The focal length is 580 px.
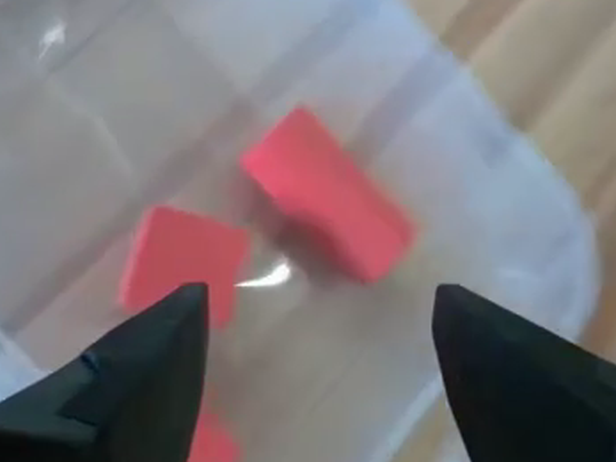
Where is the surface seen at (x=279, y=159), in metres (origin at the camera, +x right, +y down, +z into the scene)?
(-0.009, -0.024, 0.187)

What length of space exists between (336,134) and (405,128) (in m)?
0.033

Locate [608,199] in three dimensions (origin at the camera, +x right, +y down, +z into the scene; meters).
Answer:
(0.142, -0.015, 0.279)

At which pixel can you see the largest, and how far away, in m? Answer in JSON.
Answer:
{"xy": [320, 217], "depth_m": 0.195}

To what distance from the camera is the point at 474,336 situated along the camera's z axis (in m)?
0.092

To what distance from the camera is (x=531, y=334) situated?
86 mm

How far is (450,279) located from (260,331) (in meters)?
0.083

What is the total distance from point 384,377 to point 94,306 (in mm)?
108

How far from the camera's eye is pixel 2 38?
0.187 metres

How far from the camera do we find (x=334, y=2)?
0.241m

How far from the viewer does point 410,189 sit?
0.782ft

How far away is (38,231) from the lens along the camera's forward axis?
0.597 feet

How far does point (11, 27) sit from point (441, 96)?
0.565ft

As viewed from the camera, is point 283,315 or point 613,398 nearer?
point 613,398

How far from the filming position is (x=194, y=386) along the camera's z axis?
93 millimetres

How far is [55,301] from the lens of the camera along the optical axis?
0.591 feet

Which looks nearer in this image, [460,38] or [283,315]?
[283,315]

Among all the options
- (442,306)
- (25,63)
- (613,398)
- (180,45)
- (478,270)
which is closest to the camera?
(613,398)
